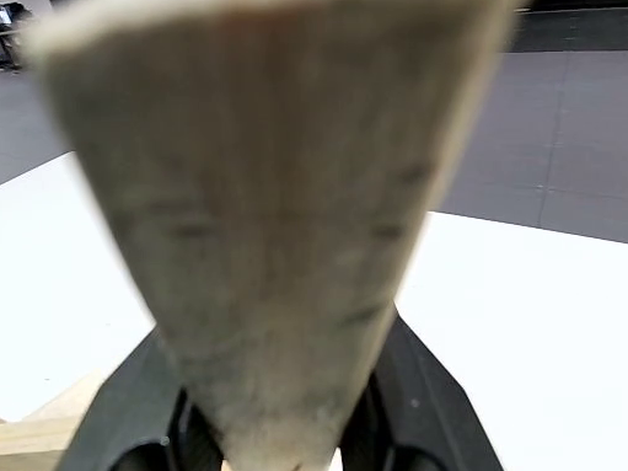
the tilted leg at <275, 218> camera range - 45 mm
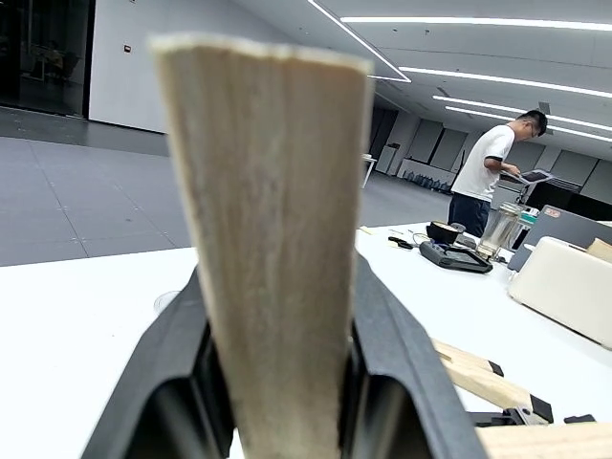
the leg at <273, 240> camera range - 52 mm
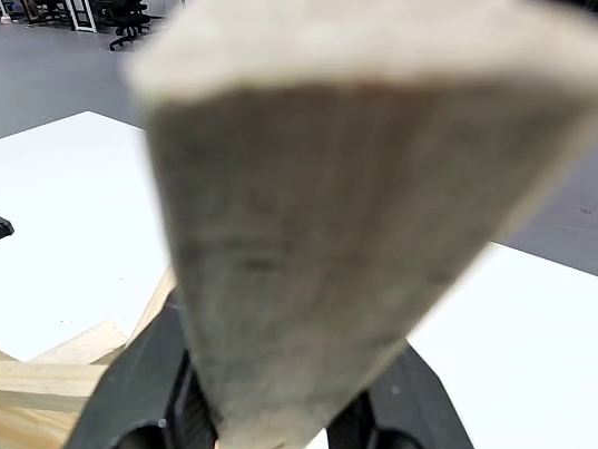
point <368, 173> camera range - 35 mm
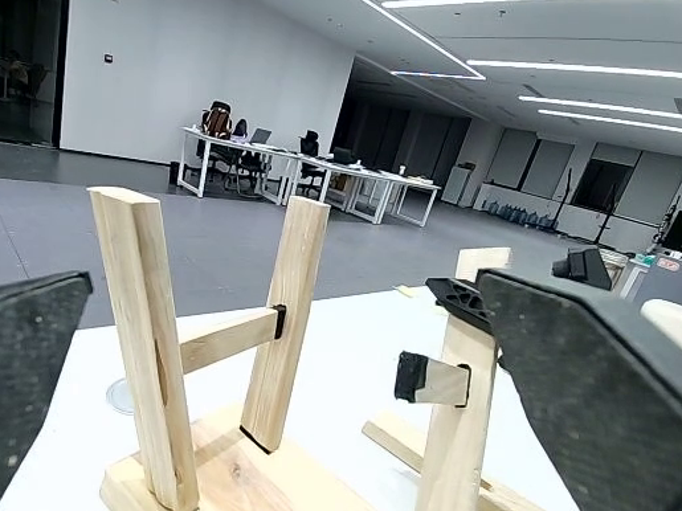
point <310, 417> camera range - 443 mm
